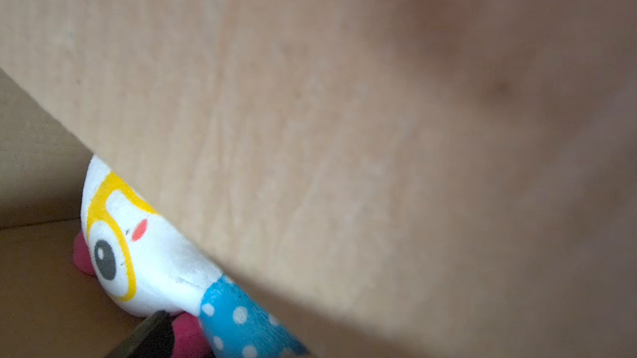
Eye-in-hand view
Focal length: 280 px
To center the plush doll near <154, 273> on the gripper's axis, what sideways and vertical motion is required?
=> 7.5 centimeters to the left, 2.6 centimeters down
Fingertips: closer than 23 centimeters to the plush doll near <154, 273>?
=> Yep
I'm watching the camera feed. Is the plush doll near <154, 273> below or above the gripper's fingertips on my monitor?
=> Above
